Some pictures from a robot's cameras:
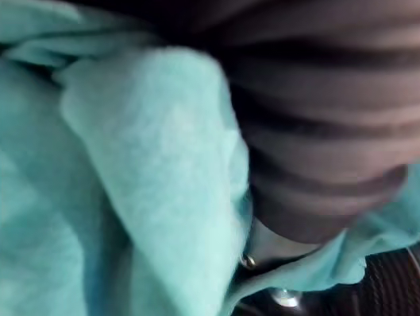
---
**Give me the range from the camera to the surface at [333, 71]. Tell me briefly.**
About 5.6 cm.

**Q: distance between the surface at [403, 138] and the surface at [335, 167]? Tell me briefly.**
Somewhere around 1.7 cm.

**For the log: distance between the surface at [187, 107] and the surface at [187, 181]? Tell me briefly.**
Around 1.9 cm, point to point.

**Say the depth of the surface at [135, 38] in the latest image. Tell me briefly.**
I'd say 6.8 cm.

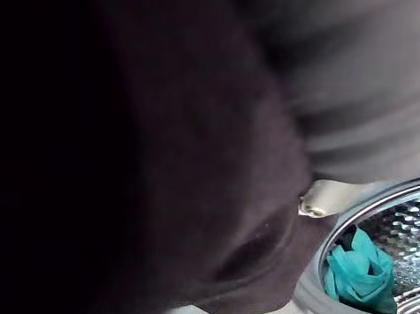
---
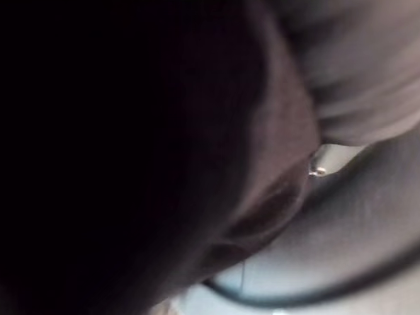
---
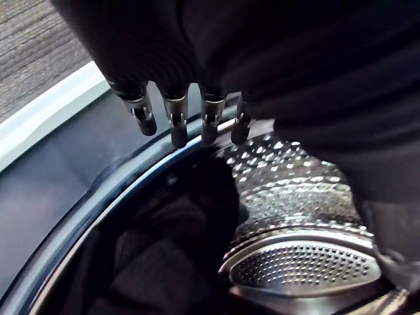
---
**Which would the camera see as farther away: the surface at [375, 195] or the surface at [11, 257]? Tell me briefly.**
I think the surface at [11, 257].

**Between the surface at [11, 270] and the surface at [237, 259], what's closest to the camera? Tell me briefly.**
The surface at [11, 270], it seems.

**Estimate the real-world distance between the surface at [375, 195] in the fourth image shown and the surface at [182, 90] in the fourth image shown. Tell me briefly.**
10.2 cm

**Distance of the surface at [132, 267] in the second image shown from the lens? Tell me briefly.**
Approximately 6.6 cm.

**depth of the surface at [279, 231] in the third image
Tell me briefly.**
Its depth is about 8.7 cm.

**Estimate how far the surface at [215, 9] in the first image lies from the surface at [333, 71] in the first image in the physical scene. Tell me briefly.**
Around 3.0 cm.

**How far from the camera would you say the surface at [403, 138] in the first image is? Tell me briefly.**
Depth: 6.1 cm.

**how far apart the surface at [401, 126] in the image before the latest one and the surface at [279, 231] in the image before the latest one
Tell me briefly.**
It's about 5.7 cm.

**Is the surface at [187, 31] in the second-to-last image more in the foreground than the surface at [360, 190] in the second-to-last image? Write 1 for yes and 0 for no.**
1

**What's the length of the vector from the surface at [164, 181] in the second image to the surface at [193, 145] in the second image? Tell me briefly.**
About 1.1 cm.

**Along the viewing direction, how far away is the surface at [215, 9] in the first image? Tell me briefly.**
I'd estimate 5.5 cm.

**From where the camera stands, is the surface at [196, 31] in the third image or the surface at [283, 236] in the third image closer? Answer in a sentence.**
The surface at [196, 31] in the third image is closer to the camera.

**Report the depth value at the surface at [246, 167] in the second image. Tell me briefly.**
Around 7.4 cm.

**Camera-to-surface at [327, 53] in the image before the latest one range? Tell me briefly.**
Around 6.4 cm.

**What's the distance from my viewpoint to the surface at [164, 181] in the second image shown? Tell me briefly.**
Somewhere near 6.4 cm.

